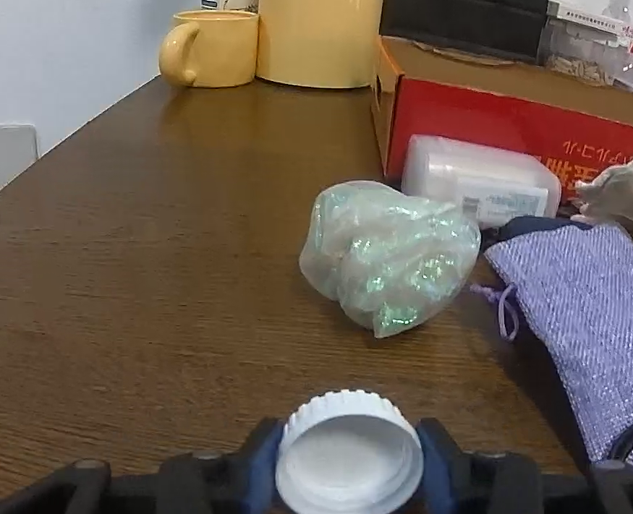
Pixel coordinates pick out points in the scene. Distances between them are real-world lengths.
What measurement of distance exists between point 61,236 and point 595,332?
0.872 feet

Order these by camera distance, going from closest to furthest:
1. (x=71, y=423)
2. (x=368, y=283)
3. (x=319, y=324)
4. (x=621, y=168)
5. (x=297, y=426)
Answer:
1. (x=297, y=426)
2. (x=71, y=423)
3. (x=368, y=283)
4. (x=319, y=324)
5. (x=621, y=168)

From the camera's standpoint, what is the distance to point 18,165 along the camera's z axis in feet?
3.063

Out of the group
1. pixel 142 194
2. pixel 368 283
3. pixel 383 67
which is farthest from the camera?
pixel 383 67

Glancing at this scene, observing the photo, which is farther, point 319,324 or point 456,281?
point 319,324

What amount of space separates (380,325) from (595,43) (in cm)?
62.4

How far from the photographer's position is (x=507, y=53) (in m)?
0.661

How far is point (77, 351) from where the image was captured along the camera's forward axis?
201 mm

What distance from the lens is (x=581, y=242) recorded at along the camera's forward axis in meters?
0.224

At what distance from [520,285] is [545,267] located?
1.7 centimetres

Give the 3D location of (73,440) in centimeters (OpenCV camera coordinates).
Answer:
(-8.4, 6.1, 16.3)

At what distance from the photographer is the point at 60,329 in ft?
0.690

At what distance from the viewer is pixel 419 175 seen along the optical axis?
0.290 metres

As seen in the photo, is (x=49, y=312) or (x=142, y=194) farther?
(x=142, y=194)

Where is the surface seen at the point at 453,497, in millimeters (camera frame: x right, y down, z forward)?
(27, 48, 97)

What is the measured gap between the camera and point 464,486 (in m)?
0.099

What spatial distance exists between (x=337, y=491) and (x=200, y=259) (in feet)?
0.509

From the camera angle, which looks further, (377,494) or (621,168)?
(621,168)

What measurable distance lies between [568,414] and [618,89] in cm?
48.2

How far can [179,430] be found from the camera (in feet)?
0.568

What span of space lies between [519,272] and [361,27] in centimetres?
42.9

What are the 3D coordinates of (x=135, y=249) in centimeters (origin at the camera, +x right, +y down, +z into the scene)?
(-9.3, -0.5, 26.9)

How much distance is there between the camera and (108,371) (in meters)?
0.193
